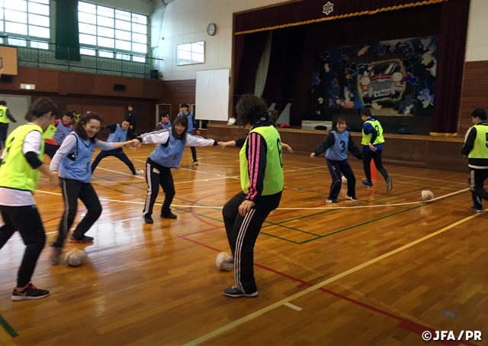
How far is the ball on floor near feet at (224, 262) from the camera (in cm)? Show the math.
Opposite edges: (224, 251), (224, 270)
True size ≈ 18.8 cm
Size in pixels = 270 - 251 = 19 px
Focal length ≈ 400 px
Distance = focal length · true size / size in pixels = 400 · 18.8 / 19 = 395.8 cm
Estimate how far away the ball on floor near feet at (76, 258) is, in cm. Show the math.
Opposite edges: (64, 257), (87, 257)
True size ≈ 22.3 cm
Size in pixels = 87 - 64 = 23 px
Distance = focal length · true size / size in pixels = 400 · 22.3 / 23 = 387.8 cm
